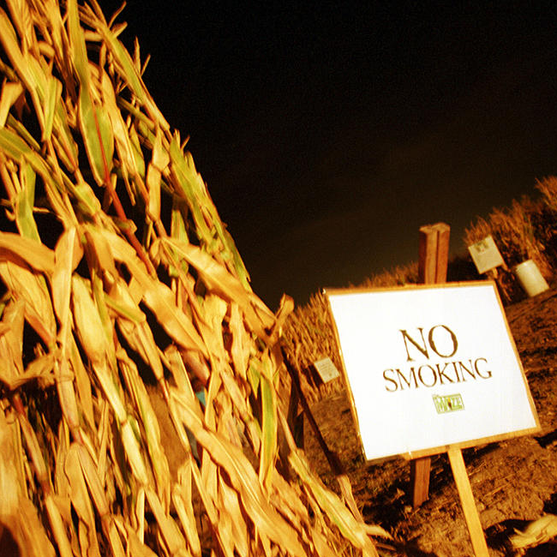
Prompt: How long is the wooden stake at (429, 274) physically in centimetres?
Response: Estimated 89cm.

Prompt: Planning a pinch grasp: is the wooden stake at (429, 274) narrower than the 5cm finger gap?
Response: no

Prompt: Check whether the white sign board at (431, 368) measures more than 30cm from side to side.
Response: yes

